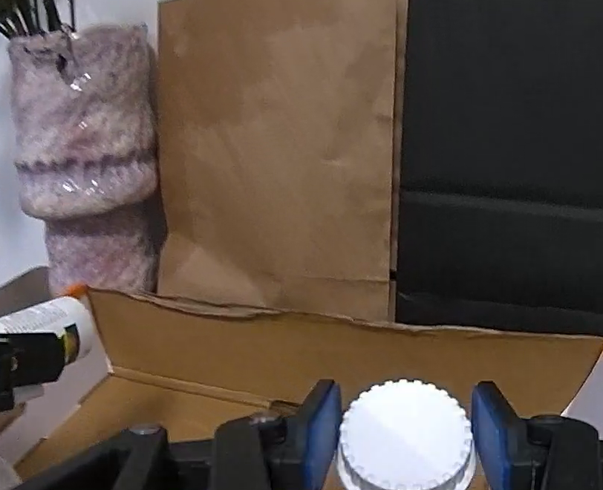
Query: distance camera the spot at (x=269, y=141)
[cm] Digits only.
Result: 38.7
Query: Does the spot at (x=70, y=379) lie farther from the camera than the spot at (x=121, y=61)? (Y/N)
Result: N
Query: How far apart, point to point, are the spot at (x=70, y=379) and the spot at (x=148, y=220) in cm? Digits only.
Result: 18.6
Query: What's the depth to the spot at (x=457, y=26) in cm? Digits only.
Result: 27.9
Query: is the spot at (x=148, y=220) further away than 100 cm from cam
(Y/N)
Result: N
